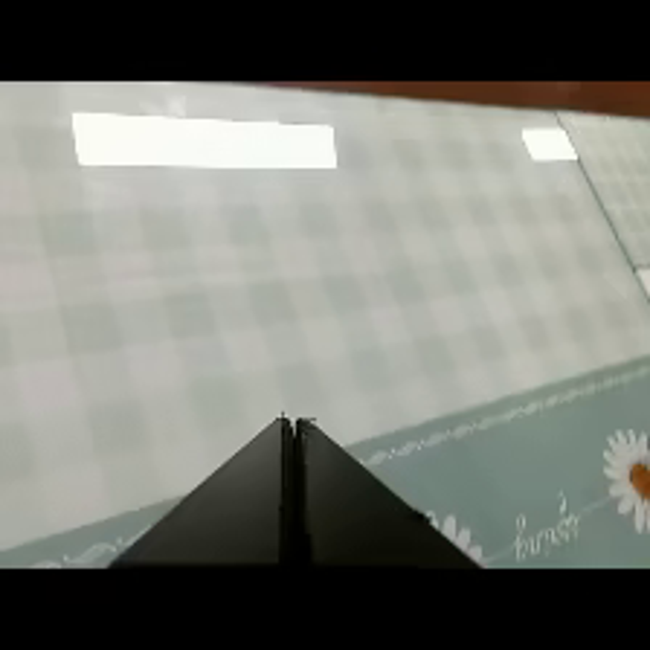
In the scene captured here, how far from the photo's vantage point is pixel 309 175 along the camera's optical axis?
2.142ft

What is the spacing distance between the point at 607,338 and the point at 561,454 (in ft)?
0.605

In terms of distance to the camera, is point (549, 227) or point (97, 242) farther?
point (549, 227)

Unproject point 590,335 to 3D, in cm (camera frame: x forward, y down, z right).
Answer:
(78.6, -0.1, 32.5)

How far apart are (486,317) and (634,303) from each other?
0.264 m

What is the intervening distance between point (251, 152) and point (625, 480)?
1.666 feet

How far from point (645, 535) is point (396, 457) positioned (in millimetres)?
316

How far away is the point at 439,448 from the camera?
2.026 ft

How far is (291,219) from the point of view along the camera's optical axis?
622 mm

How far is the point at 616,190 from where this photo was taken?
0.933 m

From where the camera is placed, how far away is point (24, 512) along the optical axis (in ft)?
1.404

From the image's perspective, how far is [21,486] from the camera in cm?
43.2

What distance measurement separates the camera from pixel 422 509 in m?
0.584

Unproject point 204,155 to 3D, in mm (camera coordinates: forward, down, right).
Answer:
(599, -156, -84)

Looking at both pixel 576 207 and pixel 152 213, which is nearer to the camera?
pixel 152 213

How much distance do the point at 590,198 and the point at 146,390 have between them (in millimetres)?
659

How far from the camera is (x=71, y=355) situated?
47.6cm

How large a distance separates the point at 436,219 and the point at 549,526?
12.68 inches

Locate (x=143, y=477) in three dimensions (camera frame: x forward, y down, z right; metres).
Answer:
(0.473, 0.096, -0.108)

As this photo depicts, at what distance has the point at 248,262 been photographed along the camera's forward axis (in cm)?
58.1

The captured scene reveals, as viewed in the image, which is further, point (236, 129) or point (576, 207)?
point (576, 207)
